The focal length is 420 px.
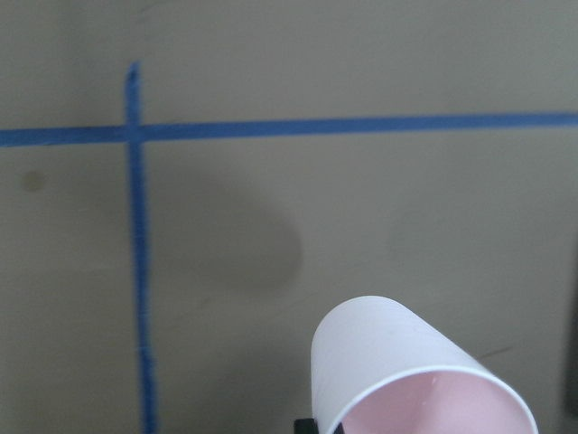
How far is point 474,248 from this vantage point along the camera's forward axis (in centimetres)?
31.7

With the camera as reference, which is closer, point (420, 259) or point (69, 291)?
point (69, 291)

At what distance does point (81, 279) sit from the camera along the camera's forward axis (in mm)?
276

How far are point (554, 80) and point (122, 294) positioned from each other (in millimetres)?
348

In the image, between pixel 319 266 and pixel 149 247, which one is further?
pixel 319 266

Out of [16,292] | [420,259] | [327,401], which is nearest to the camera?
[327,401]

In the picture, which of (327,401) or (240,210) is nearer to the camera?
(327,401)

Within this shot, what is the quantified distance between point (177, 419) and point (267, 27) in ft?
0.902

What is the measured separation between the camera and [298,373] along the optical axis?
1.006ft

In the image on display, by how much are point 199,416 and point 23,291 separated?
0.145m

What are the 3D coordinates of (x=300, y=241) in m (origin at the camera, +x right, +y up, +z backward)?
(0.008, -0.016, -0.297)

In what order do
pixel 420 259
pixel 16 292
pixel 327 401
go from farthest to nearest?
1. pixel 420 259
2. pixel 16 292
3. pixel 327 401

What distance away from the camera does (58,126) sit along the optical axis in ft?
0.861

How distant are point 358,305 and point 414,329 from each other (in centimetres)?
3.4

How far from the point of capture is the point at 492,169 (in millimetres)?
313

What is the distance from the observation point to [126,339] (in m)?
0.284

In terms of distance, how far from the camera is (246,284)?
0.294m

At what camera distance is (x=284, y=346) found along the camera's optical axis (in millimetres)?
303

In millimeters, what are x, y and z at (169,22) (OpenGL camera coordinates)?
(-76, 125, -266)

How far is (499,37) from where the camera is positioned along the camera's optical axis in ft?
0.992

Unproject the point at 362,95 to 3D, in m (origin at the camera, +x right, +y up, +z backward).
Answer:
(0.051, 0.086, -0.292)

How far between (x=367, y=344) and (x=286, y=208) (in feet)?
0.445

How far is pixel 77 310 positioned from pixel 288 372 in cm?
15.1
